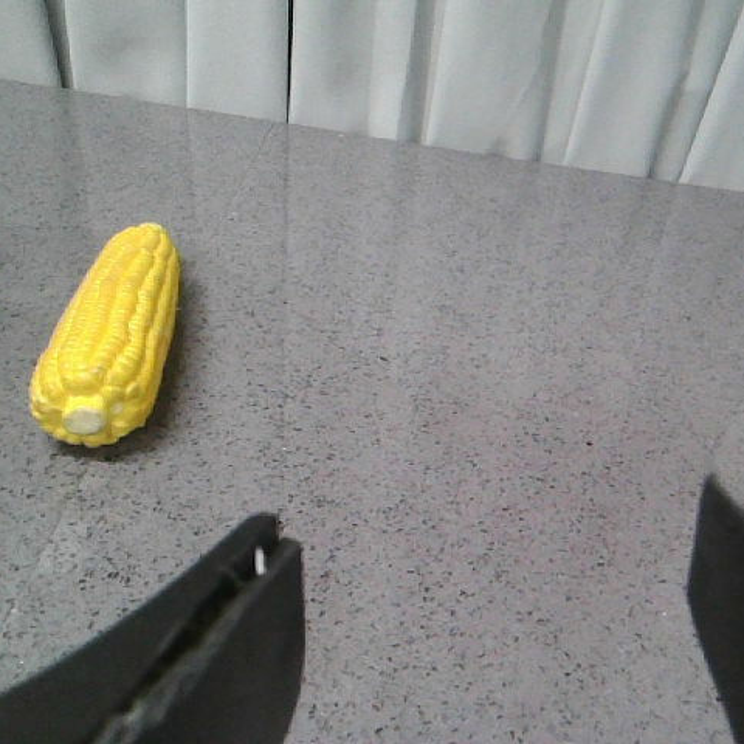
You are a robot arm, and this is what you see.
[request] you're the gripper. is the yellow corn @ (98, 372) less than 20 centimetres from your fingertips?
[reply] no
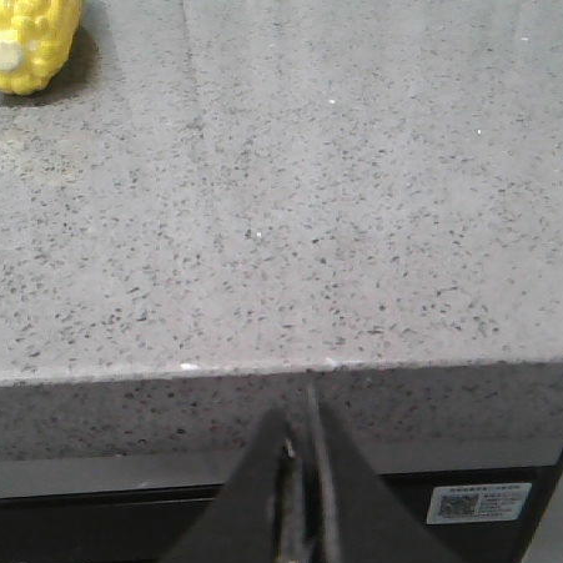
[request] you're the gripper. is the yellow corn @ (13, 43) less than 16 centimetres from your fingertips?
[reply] no
